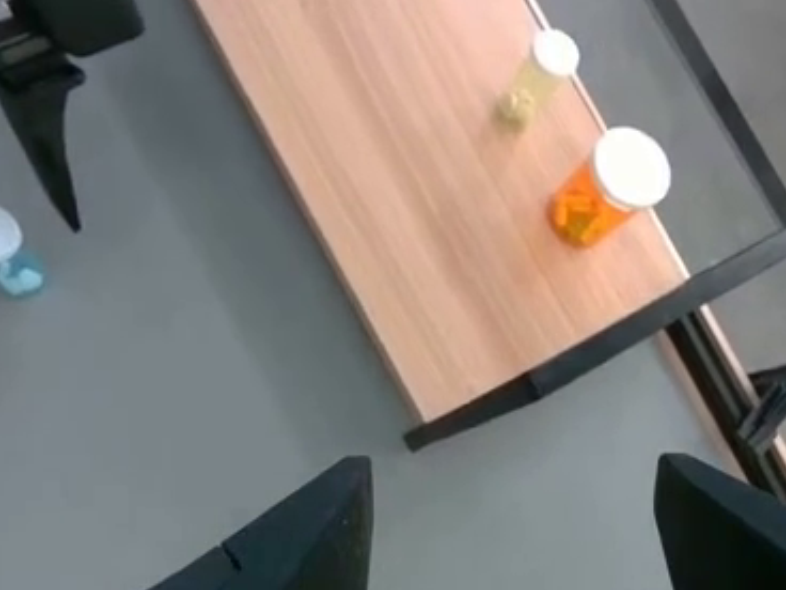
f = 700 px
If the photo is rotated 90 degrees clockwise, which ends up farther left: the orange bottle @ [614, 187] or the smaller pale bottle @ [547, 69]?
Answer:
the orange bottle
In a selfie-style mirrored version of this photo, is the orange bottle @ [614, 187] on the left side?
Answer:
yes
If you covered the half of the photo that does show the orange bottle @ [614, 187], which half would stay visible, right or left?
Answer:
left
